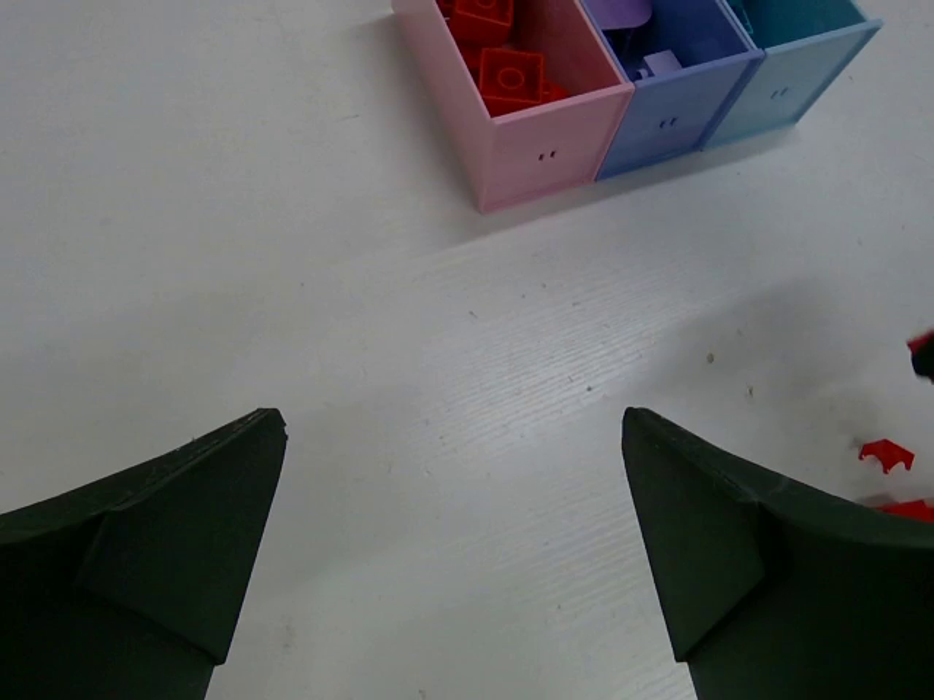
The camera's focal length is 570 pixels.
**Question:** Quick one: is the pink bin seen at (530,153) leftward of the tool tip? (yes/no)
**Answer:** No

**Question:** Give the distance from the end effector fingertips to the tiny red brick seen at (511,73). Report lengths in cm.
**Answer:** 21.3 cm

**Question:** Is the gripper going to be short of the pink bin even after moving 29 cm in the direction it points? (yes/no)
**Answer:** No

